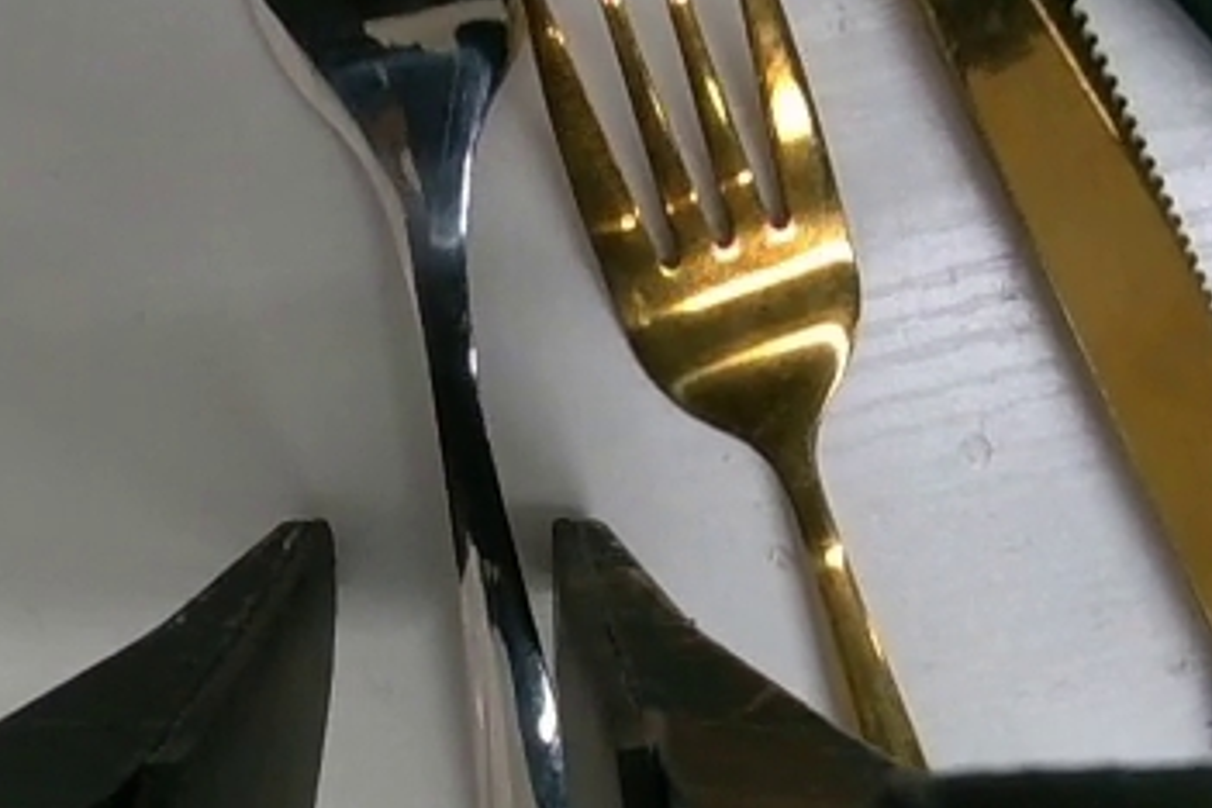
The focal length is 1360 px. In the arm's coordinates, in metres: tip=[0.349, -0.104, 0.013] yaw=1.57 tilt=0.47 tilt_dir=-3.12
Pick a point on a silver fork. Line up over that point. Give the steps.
Silver fork: at (388, 8)
Where the gripper would land: (433, 545)
Gap right in the picture ≈ -0.001 m
Gap up in the picture ≈ 0.058 m
Picture right, in the arm's axes = (cos(yaw), sin(yaw)) = (cos(1.57), sin(1.57)) = (0.001, 1.000)
Picture up, in the arm's axes = (-sin(yaw), cos(yaw)) = (-1.000, 0.001)
Move = gap right * picture right + gap up * picture up = -0.001 * (0.001, 1.000) + 0.058 * (-1.000, 0.001) = (-0.058, -0.001) m
Target = tip + move = (0.349, -0.104) + (-0.058, -0.001) = (0.291, -0.105) m
Length of the move = sqrt((-0.058)^2 + (-0.001)^2) = 0.058 m
Lined up before the move (within 0.02 m)? 0.058 >= 0.02, so no
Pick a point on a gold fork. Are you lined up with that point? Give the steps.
Gold fork: at (740, 309)
Where the gripper would land: (433, 545)
Gap right in the picture ≈ 0.032 m
Gap up in the picture ≈ 0.028 m
Picture right, in the arm's axes = (cos(yaw), sin(yaw)) = (cos(1.57), sin(1.57)) = (0.001, 1.000)
Picture up, in the arm's axes = (-sin(yaw), cos(yaw)) = (-1.000, 0.001)
Move = gap right * picture right + gap up * picture up = 0.032 * (0.001, 1.000) + 0.028 * (-1.000, 0.001) = (-0.028, 0.032) m
Target = tip + move = (0.349, -0.104) + (-0.028, 0.032) = (0.321, -0.072) m
Length of the move = sqrt((-0.028)^2 + 0.032^2) = 0.043 m
Lined up (within 0.02 m)? 0.043 >= 0.02, so no
